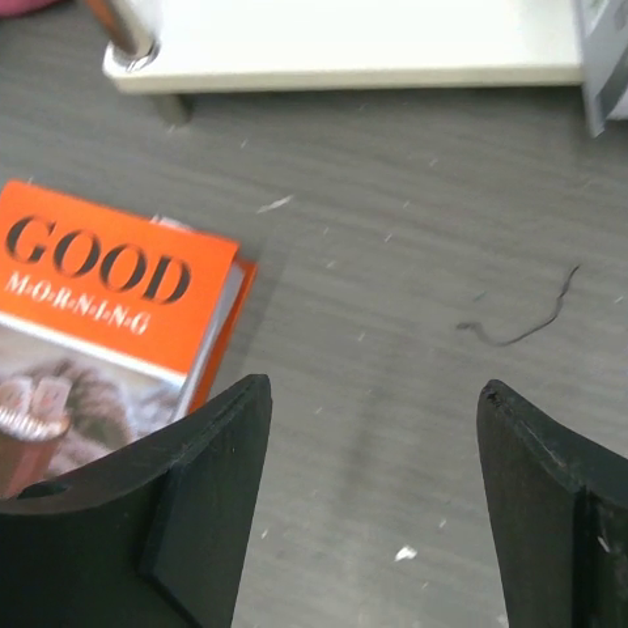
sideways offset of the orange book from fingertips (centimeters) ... left: 18.4
